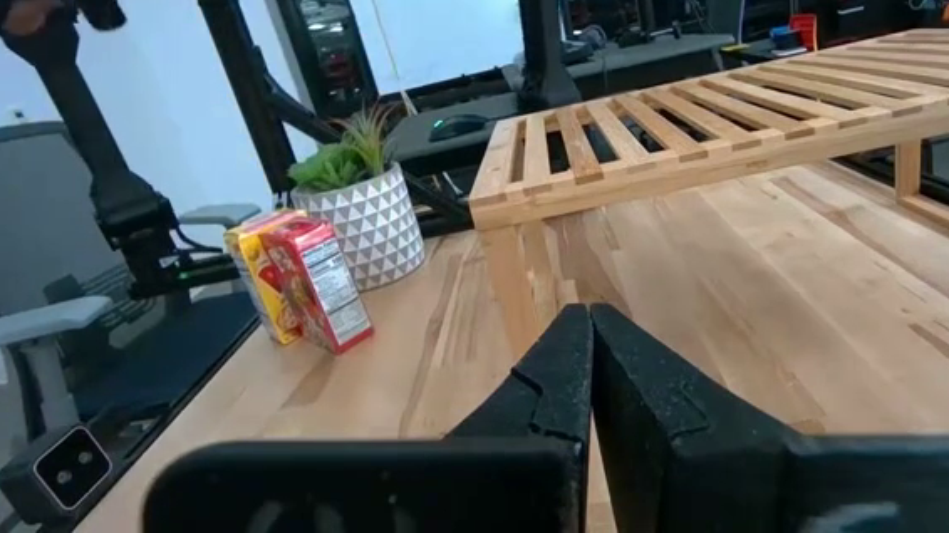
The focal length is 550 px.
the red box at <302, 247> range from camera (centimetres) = 48.3
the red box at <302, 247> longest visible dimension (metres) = 0.132
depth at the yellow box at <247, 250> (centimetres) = 52.1
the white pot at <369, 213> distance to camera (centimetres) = 61.3
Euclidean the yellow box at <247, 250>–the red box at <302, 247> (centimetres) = 8.0
